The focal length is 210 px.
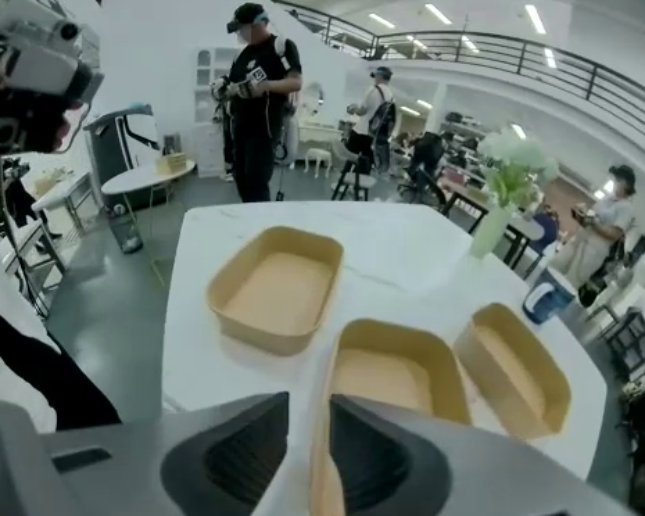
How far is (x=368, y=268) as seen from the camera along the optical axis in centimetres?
31.7

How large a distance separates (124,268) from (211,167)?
2140mm

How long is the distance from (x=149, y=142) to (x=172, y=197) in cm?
69.8

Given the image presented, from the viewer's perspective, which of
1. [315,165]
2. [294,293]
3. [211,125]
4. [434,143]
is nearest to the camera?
[294,293]

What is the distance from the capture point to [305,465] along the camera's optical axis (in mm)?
108

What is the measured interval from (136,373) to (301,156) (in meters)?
3.718

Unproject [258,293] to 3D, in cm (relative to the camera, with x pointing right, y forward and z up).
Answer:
(-7.5, 23.7, -4.1)

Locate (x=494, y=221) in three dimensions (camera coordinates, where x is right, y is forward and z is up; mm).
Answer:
(376, 393, 92)

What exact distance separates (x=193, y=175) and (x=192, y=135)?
614 mm

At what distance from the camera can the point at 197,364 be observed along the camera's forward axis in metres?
0.156

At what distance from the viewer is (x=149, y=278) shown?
115.0 cm

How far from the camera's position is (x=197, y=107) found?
2.379m

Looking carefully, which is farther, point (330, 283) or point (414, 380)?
point (330, 283)

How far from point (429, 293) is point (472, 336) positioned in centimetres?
10.7

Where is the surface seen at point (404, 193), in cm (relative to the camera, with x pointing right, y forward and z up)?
(143.9, 358.3, 116.1)

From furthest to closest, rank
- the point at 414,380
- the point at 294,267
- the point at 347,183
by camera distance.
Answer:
the point at 347,183, the point at 294,267, the point at 414,380

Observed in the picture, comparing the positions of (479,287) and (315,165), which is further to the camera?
(315,165)

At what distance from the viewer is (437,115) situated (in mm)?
3446

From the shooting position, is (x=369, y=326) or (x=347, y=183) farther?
(x=347, y=183)

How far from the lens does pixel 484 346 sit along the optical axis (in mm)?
174

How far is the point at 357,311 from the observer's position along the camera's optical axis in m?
0.242

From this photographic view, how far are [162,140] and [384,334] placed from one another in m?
3.367

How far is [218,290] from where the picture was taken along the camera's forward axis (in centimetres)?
19.4
